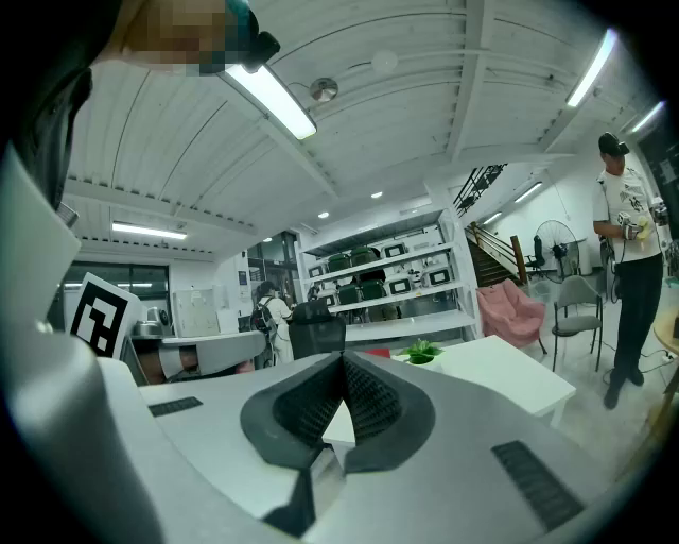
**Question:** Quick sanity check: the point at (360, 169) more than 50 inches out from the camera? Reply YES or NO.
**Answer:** YES.

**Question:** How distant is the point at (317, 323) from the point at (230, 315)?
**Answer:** Close to 350.4 centimeters.

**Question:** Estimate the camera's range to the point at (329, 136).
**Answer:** Roughly 153.5 centimeters from the viewpoint.

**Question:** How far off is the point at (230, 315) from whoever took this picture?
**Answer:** Depth: 344.8 centimeters.

